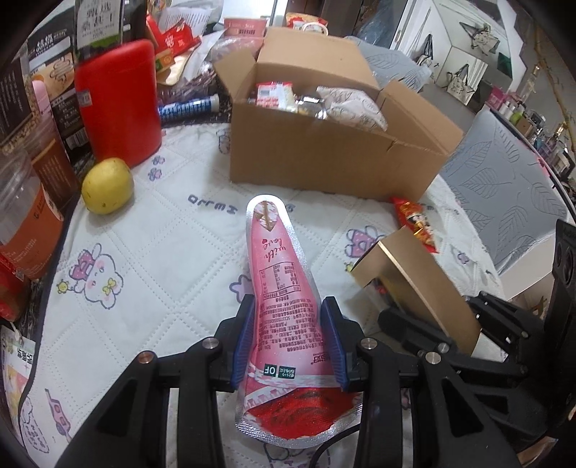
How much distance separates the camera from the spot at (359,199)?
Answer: about 0.237 m
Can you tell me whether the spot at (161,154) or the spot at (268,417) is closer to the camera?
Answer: the spot at (268,417)
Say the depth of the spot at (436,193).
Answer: about 0.284 m
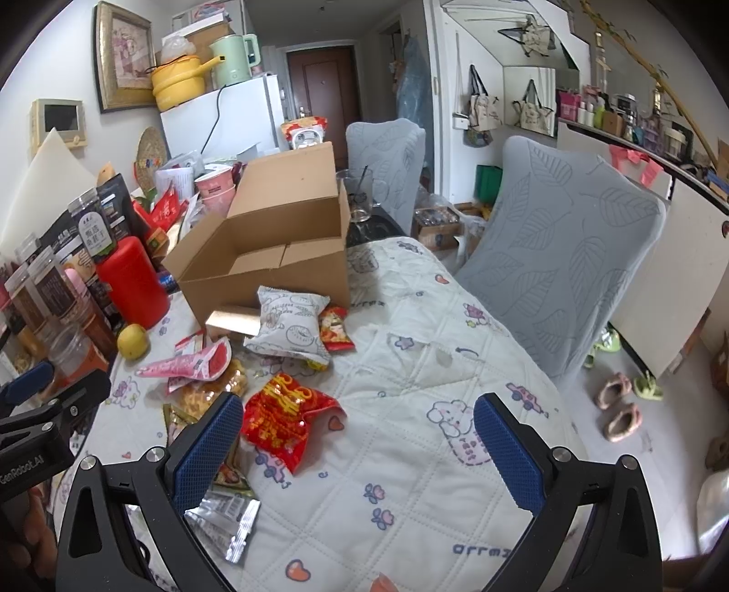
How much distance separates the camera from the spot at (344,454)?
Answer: about 0.233 m
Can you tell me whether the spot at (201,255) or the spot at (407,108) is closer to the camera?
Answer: the spot at (201,255)
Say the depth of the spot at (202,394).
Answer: about 0.262 m
